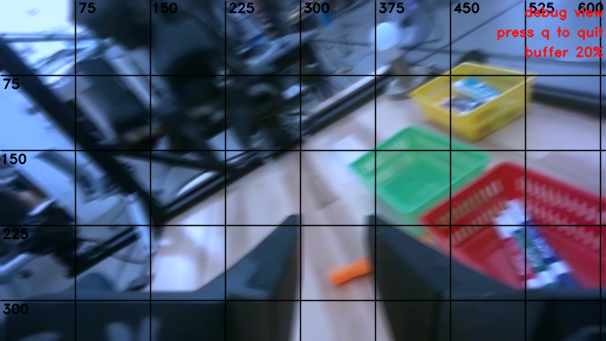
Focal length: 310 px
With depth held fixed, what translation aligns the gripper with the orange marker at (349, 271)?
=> 4.1 cm to the right; 17.6 cm down
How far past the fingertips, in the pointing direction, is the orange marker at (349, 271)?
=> 19.5 cm
